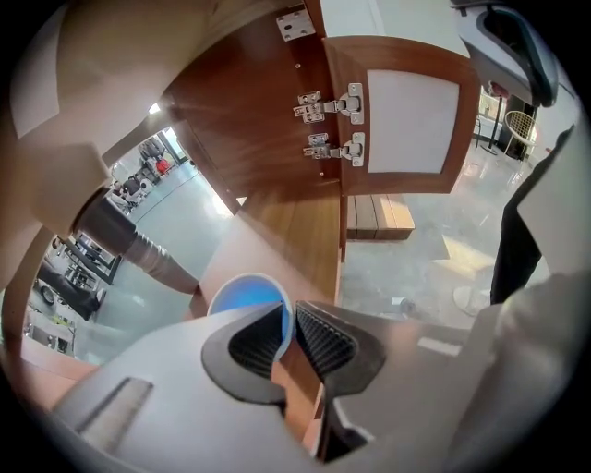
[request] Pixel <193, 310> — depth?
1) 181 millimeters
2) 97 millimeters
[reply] 1)
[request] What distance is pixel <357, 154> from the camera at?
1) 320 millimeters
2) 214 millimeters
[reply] 2)
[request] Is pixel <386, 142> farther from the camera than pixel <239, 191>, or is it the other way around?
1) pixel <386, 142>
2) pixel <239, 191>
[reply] 2)
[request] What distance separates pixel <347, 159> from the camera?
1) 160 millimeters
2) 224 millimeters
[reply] 2)
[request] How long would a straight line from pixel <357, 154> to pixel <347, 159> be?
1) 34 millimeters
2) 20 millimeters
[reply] 2)
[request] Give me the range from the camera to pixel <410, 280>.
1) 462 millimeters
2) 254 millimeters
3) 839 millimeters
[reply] 1)
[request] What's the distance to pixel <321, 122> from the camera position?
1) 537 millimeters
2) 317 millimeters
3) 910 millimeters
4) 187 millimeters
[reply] 4)
